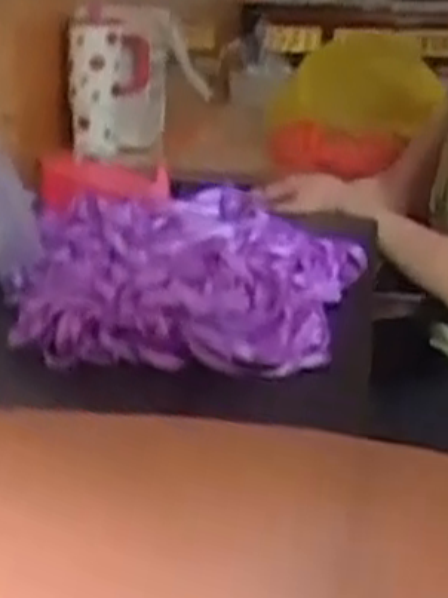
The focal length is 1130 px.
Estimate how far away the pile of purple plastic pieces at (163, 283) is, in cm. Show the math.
Endpoints: (5, 281), (341, 297)
Physical size: about 25.9 cm
Size in the image = sqrt((341 - 5)^2 + (297 - 281)^2) = 336 px
Distance from the camera = focal length * physical size / size in the image = 1130 * 25.9 / 336 = 87.1 cm
